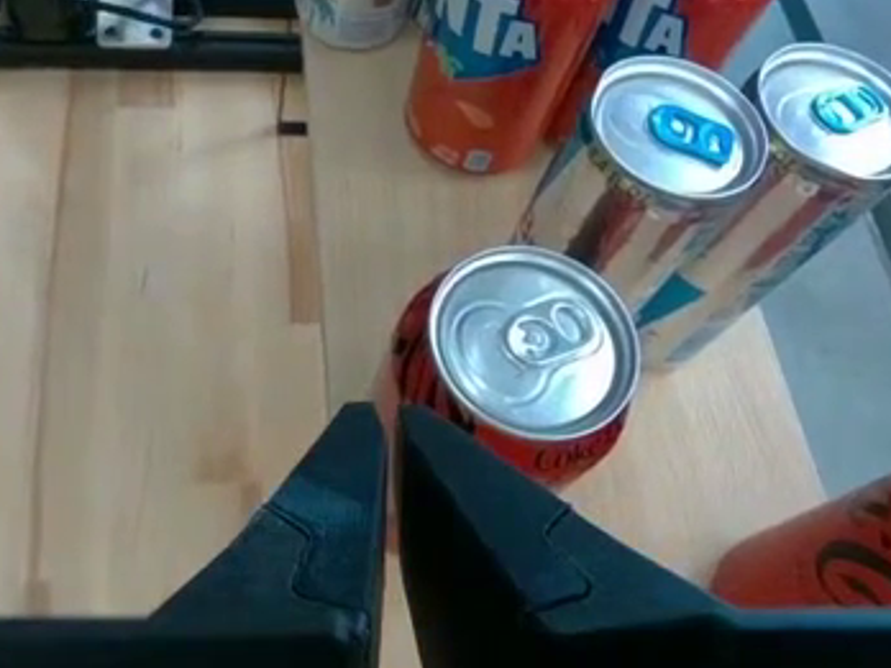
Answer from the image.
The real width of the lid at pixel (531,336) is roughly 52mm.
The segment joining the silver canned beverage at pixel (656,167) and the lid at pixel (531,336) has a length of 62mm.
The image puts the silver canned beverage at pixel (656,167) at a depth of 227mm.
